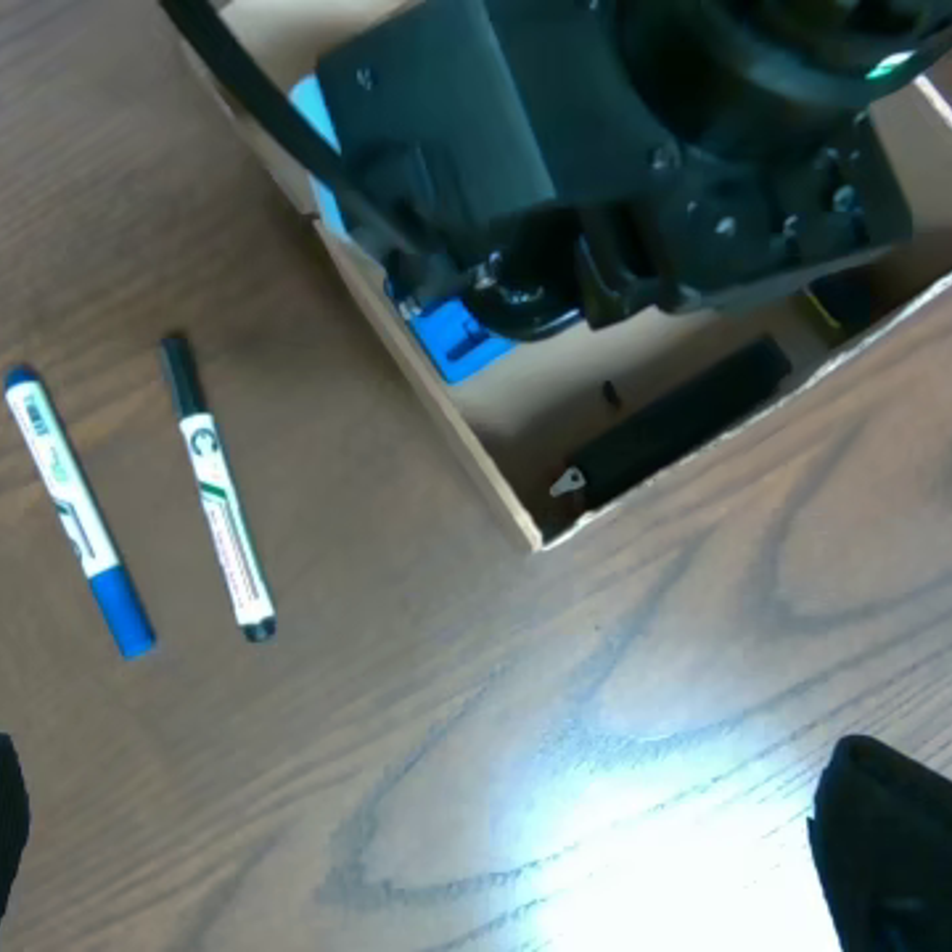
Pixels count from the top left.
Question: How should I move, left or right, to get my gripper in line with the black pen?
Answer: Left.

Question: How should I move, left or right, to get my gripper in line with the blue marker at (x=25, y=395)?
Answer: Left.

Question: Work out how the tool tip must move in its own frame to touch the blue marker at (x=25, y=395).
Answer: Left by 0.171 m / down by 0.062 m / forward by 0.286 m.

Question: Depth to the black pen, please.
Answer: 0.367 m.

